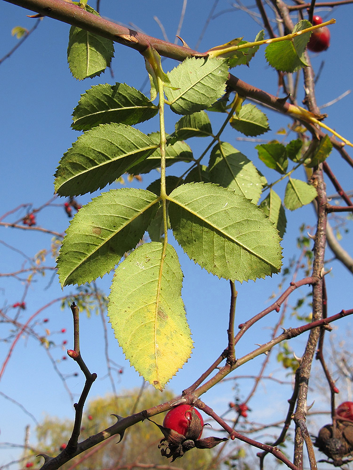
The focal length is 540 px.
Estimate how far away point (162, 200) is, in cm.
15.4
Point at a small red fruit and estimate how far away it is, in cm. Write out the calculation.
Pixel: (183, 419)
Edge pixels: (164, 417), (203, 422)
Size in the image = √((203 − 164)² + (422 − 417)²) = 39 px
True size ≈ 1.2 cm
Depth = focal length × true size / size in the image = 540 × 1.2 / 39 = 16.6 cm
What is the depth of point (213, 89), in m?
0.17
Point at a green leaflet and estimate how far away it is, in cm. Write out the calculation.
Pixel: (150, 312)
Edge pixels: (143, 245), (160, 388)
Size in the image = √((160 − 143)² + (388 − 245)²) = 144 px
True size ≈ 3.7 cm
Depth = focal length × true size / size in the image = 540 × 3.7 / 144 = 13.9 cm
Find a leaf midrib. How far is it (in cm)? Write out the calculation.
Pixel: (221, 231)
Edge pixels: (167, 196), (276, 268)
Size in the image = √((276 − 167)² + (268 − 196)²) = 131 px
True size ≈ 3.4 cm
Depth = focal length × true size / size in the image = 540 × 3.4 / 131 = 14.0 cm
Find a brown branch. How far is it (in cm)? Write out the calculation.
Pixel: (85, 387)
Edge pixels: (71, 457), (76, 304)
Size in the image = √((76 − 71)² + (457 − 304)²) = 153 px
True size ≈ 3.9 cm
Depth = focal length × true size / size in the image = 540 × 3.9 / 153 = 13.8 cm
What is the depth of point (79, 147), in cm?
14.6
